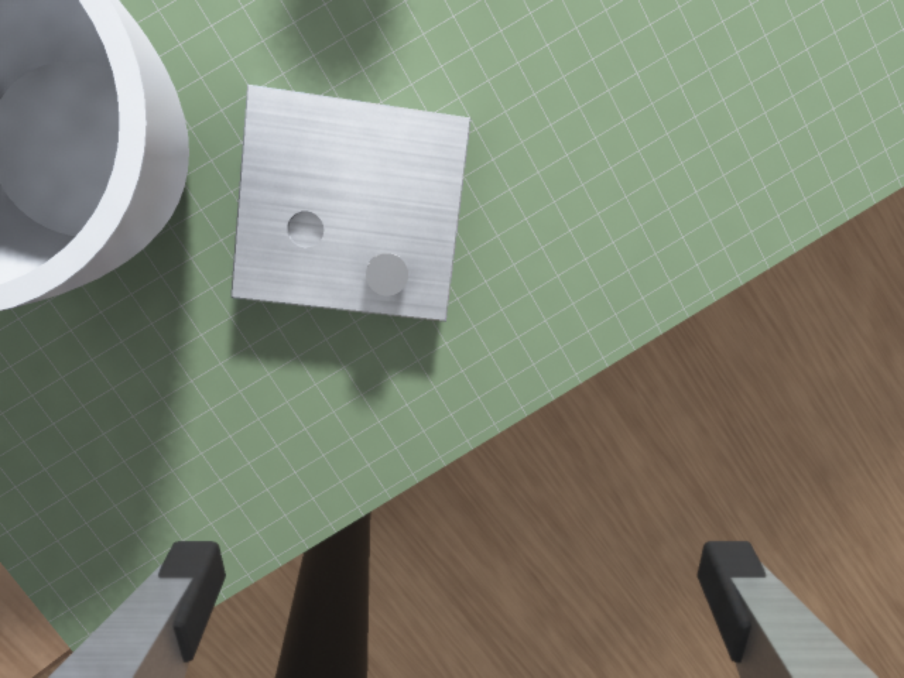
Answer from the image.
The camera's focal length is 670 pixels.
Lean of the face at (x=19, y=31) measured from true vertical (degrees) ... 14
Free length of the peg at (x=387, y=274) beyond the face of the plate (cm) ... 1
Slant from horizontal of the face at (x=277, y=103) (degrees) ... 0
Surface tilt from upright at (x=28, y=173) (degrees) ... 90
